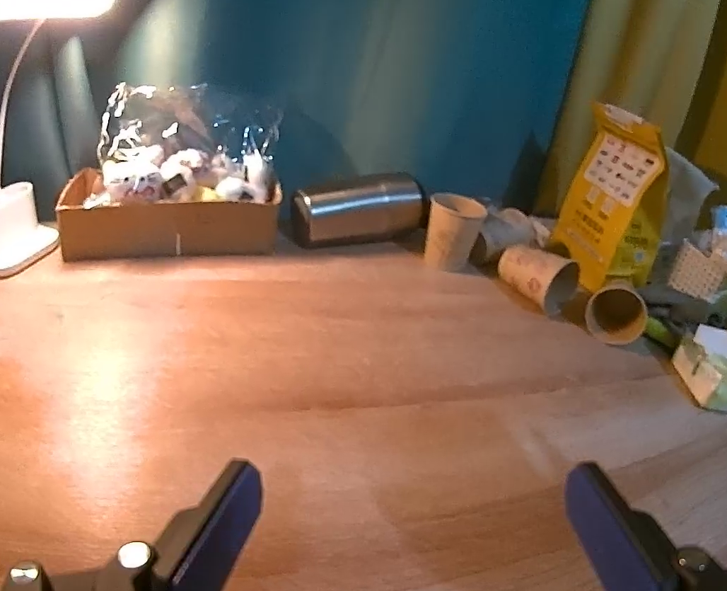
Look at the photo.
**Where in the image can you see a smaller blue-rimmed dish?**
smaller blue-rimmed dish not found

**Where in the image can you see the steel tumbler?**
(x=360, y=207)

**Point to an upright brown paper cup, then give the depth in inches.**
(x=450, y=230), 19.9 in

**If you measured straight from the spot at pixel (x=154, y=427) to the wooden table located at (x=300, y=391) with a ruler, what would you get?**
4.4 in

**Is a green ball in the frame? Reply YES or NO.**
NO

